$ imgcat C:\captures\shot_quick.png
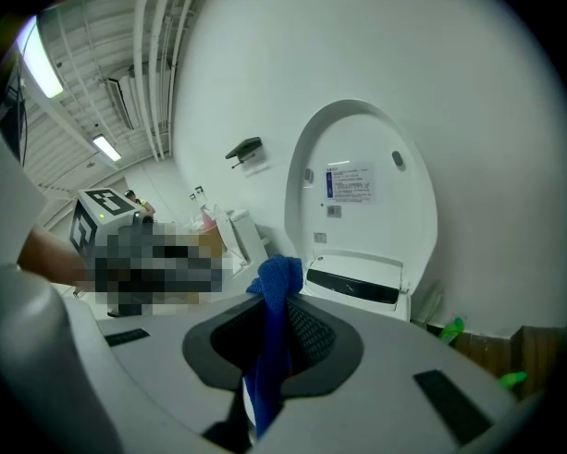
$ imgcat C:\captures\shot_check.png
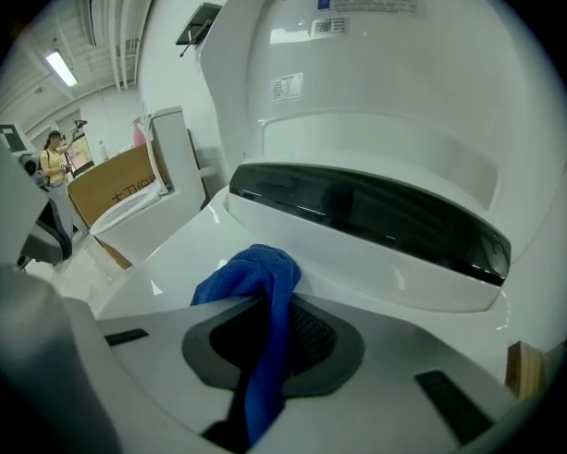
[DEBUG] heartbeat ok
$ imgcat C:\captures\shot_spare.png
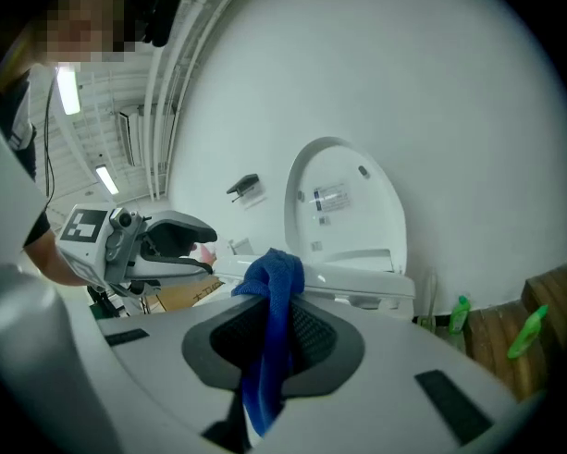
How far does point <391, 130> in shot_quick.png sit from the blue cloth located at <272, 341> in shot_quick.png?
Roughly 46.1 centimetres
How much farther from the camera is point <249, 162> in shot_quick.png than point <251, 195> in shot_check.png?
71.4 centimetres
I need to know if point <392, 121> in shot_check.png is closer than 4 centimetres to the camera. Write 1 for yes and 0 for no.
0
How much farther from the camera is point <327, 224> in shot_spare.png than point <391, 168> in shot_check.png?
43.8 centimetres
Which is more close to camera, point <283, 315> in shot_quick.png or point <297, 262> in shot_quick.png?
Point <283, 315> in shot_quick.png
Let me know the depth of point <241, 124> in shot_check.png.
Roughly 18.4 centimetres
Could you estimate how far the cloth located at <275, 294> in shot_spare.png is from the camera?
Roughly 9.2 centimetres
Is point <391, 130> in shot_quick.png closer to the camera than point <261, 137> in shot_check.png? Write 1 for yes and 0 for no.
0
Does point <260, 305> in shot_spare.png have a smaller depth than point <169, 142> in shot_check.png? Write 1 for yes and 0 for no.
1
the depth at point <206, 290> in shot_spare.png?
Roughly 101.1 centimetres
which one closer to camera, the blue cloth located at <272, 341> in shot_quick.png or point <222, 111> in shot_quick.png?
The blue cloth located at <272, 341> in shot_quick.png
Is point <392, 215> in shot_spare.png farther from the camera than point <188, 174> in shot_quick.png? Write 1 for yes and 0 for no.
0
